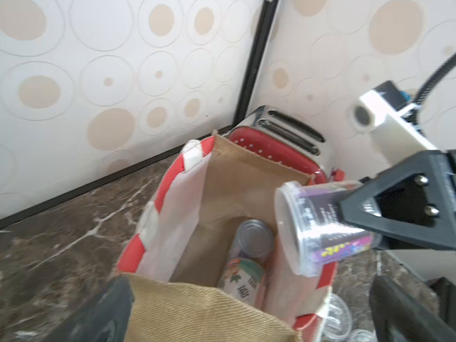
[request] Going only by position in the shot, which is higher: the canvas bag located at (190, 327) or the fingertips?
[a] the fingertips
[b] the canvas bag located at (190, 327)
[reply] [a] the fingertips
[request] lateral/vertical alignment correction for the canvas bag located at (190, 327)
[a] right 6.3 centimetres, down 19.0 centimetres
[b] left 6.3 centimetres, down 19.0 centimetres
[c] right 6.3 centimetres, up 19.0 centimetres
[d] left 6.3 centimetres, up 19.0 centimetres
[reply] [b] left 6.3 centimetres, down 19.0 centimetres
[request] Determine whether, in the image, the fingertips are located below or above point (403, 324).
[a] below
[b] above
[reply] [b] above
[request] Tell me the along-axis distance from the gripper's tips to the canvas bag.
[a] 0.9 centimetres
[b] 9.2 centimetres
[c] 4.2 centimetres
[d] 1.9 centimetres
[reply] [b] 9.2 centimetres
